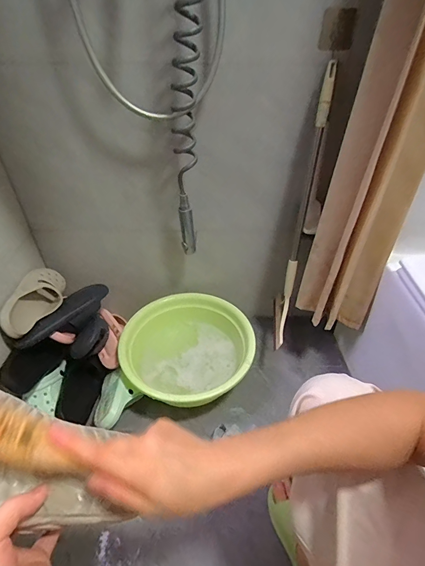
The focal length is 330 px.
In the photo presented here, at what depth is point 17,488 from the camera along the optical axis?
272 mm

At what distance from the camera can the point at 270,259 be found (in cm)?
101.7

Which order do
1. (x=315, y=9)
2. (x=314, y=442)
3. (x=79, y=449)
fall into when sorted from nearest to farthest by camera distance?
1. (x=79, y=449)
2. (x=314, y=442)
3. (x=315, y=9)

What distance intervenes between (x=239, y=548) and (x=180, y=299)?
0.614 metres

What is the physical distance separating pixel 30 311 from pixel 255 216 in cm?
64.4

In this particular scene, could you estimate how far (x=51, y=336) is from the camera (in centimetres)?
84.2

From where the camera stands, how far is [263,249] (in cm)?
100.1

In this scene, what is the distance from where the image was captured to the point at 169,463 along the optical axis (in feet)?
0.958

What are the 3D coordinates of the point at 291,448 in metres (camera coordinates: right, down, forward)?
(0.077, 0.161, 0.323)

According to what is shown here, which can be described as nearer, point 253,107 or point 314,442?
point 314,442

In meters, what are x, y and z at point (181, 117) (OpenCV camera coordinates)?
(-0.067, -0.357, 0.721)

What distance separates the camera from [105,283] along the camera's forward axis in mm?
1060

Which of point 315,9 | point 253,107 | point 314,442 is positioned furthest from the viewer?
point 253,107

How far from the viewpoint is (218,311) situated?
103.2 centimetres

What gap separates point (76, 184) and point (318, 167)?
62.7 cm

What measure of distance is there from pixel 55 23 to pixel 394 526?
0.948 metres

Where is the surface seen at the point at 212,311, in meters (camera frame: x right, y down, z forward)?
(-0.001, 0.087, 1.036)

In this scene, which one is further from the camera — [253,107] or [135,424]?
[135,424]

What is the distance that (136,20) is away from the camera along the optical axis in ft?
2.037

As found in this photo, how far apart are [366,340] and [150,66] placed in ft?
2.687

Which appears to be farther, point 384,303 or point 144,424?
point 144,424

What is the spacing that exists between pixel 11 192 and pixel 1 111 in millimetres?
189

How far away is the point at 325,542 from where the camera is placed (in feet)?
1.334
